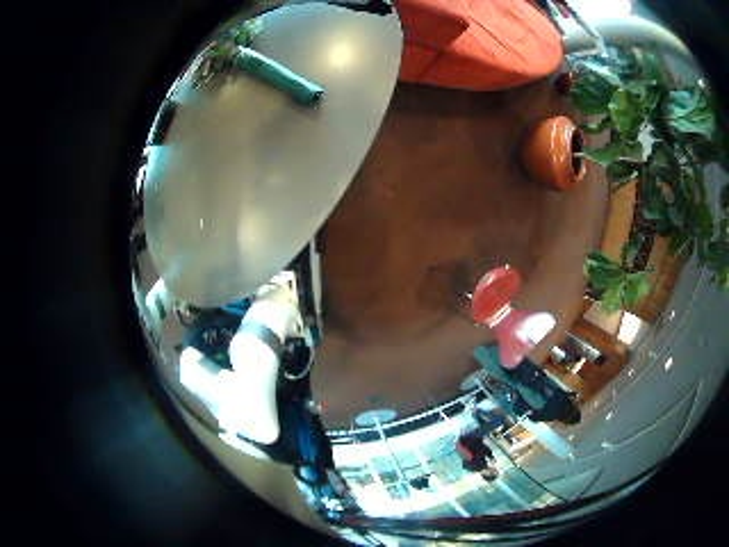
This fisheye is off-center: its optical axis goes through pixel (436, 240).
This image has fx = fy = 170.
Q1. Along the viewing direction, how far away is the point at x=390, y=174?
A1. Approx. 0.990 m.

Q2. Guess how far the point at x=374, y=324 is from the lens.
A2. Approx. 1.229 m.

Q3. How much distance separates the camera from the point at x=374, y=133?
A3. Approx. 0.249 m.

